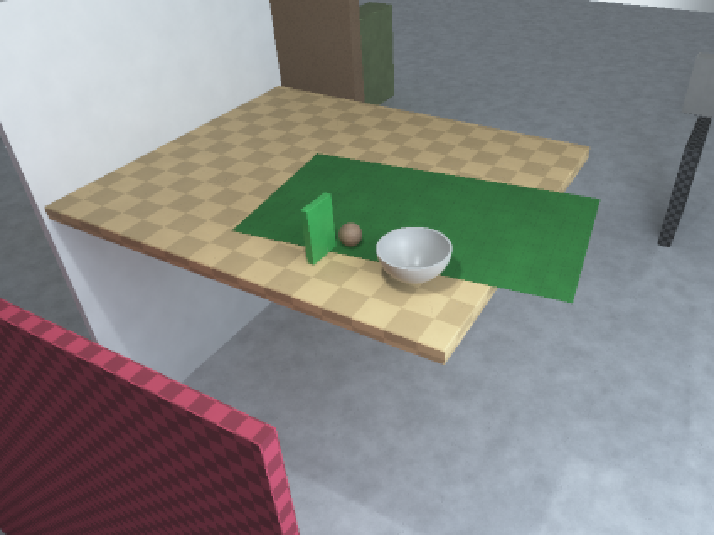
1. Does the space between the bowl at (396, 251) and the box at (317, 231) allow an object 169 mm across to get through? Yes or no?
no
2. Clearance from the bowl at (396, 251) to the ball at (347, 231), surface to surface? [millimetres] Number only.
67
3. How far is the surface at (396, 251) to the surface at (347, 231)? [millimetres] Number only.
93
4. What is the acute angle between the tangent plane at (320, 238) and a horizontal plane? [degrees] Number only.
90
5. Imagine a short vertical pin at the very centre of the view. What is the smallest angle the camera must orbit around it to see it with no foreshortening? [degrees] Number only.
36
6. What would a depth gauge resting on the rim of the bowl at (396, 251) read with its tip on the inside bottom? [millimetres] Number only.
50
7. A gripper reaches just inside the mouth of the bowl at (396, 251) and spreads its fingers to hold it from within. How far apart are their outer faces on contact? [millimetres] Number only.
110
